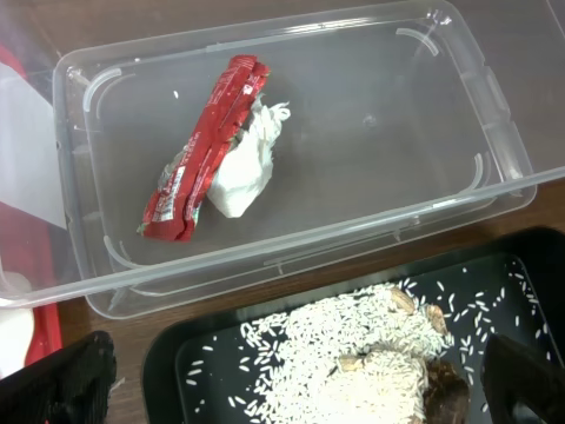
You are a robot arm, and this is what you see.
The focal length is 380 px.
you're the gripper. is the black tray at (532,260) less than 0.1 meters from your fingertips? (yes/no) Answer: No
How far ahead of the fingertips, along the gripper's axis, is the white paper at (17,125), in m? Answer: Approximately 0.114 meters.
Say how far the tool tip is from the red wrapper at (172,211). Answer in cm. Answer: I estimate 13.5 centimeters.
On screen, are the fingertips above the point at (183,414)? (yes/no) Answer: Yes.
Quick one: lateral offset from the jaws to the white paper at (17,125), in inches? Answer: I'd say 5.5 inches left.
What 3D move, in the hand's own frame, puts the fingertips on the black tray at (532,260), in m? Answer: Move the gripper 0.161 meters right, 0.070 meters down and 0.154 meters forward.
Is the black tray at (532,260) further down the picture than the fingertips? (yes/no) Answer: No.
